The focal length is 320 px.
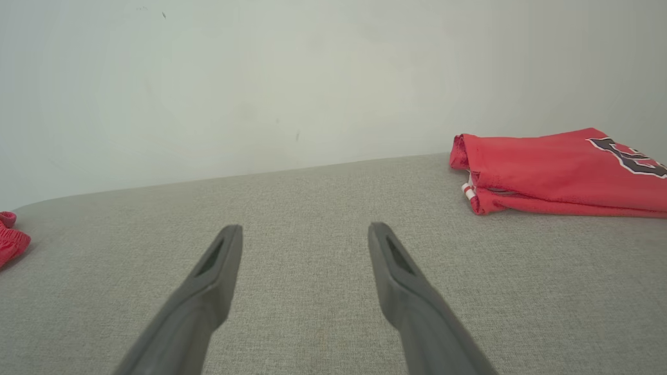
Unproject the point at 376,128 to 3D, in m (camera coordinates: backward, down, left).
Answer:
(-0.622, -0.112, -0.081)

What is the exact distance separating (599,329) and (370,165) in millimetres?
319

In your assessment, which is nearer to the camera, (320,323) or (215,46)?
(320,323)

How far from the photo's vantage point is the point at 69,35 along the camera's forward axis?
573 mm

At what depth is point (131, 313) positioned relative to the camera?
0.252 meters

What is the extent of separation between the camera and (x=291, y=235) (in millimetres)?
321

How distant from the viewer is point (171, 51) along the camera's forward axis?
0.576 m

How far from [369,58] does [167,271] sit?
1.532 feet

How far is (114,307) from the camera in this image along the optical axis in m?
0.260

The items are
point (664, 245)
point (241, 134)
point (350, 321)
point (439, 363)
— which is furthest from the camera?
point (241, 134)

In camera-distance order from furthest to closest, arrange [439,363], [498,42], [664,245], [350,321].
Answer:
1. [498,42]
2. [664,245]
3. [350,321]
4. [439,363]

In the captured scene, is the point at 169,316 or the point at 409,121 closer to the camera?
the point at 169,316

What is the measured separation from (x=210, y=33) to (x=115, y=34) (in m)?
0.180

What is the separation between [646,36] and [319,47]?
1.748 ft

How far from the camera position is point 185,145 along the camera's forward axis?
65.6 centimetres

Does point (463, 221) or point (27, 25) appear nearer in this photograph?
point (463, 221)

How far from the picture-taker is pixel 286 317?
23.3cm

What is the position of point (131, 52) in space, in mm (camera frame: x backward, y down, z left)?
(-580, -250, 372)

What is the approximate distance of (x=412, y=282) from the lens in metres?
0.082

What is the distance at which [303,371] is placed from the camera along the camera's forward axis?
0.197m

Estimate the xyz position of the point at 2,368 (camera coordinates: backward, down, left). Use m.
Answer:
(-0.220, 0.151, 0.279)

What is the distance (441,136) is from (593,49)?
26.6cm

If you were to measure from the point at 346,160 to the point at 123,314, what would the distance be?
18.91 inches
